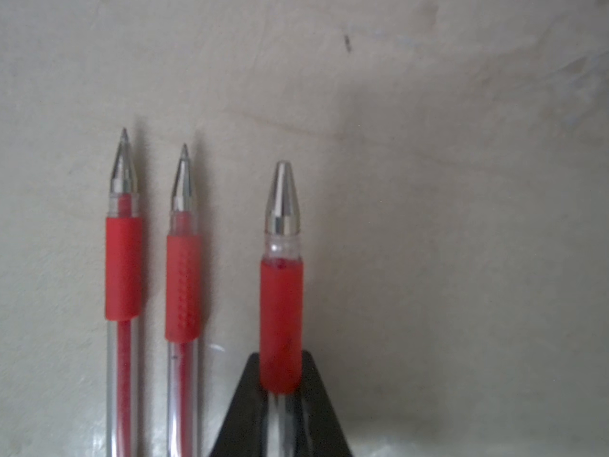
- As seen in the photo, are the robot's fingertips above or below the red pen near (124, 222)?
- Below.
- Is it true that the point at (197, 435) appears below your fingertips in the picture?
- Yes.
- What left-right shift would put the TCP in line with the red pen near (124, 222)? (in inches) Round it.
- Left by 2 inches.
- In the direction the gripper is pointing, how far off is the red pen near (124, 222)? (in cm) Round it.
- 2 centimeters.
